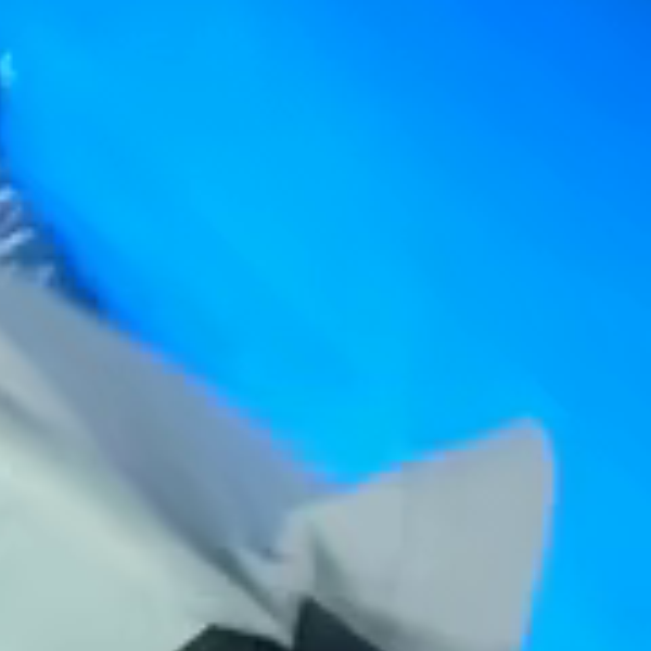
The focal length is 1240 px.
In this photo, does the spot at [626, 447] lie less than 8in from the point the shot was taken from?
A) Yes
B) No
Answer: B)
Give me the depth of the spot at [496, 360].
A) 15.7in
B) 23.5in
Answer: A)
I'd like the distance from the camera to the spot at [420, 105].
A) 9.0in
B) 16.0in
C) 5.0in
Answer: B)
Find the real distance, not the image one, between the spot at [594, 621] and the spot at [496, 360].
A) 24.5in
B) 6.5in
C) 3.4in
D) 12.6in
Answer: C)
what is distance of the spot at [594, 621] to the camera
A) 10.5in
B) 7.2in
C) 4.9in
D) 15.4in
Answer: D)
